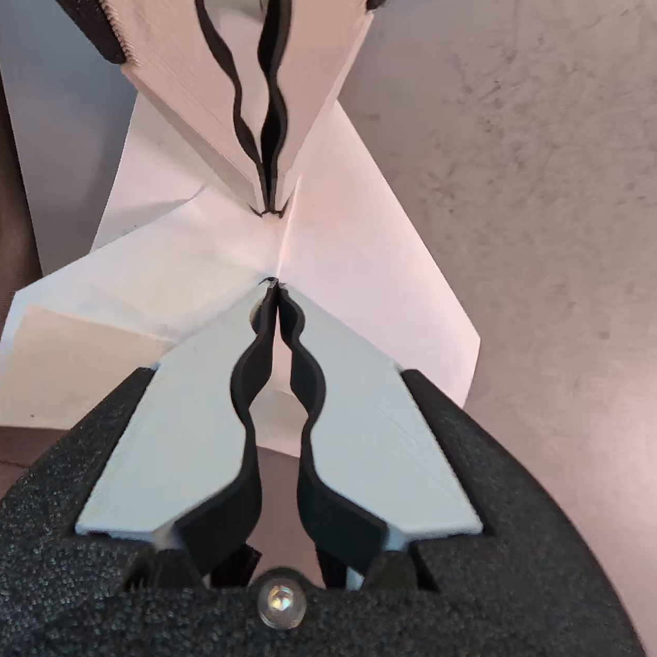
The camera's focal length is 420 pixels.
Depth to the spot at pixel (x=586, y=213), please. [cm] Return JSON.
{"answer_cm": 16.0}

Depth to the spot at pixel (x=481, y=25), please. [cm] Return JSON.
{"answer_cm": 15.1}

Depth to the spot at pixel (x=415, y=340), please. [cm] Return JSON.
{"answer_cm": 16.1}

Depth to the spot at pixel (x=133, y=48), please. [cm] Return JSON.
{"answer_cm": 8.8}

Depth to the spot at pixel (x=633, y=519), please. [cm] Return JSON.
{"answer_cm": 17.3}

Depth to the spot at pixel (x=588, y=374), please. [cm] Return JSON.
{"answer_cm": 16.6}

